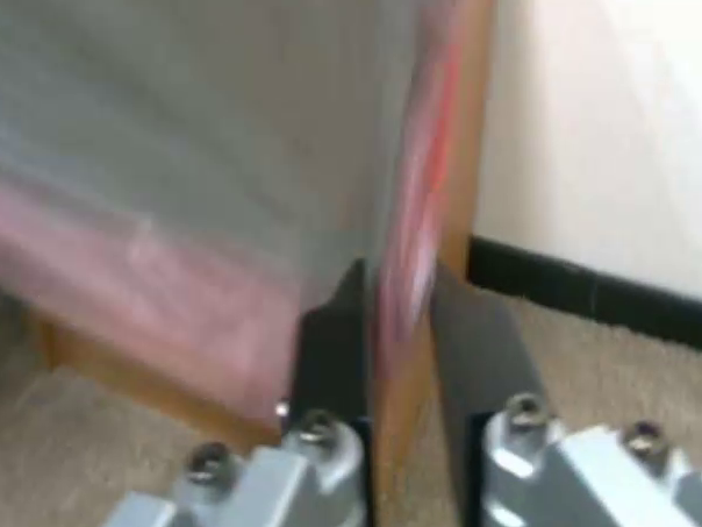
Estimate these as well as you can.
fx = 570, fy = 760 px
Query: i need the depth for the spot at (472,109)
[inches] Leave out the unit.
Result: 25.0
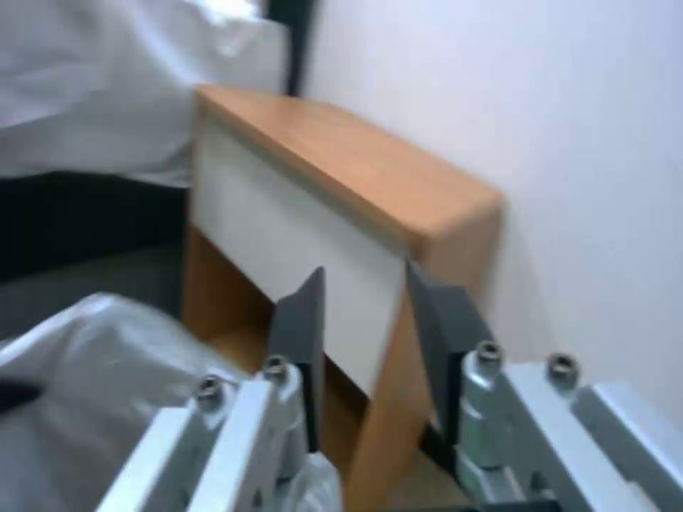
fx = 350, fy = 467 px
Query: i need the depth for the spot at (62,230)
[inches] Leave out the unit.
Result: 19.2
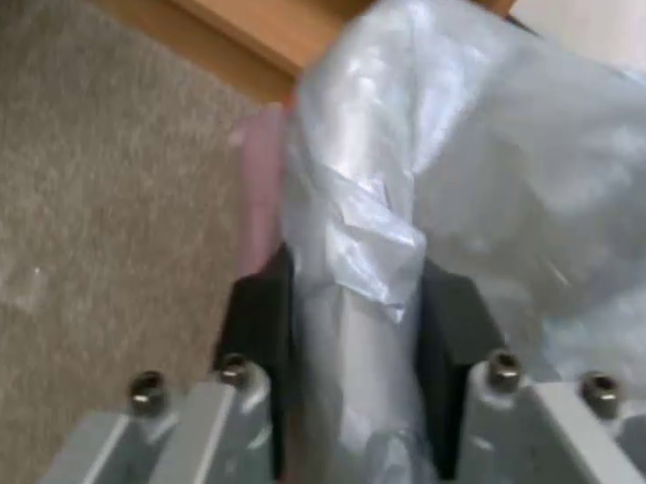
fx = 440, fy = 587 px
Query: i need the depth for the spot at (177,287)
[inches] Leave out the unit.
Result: 15.0
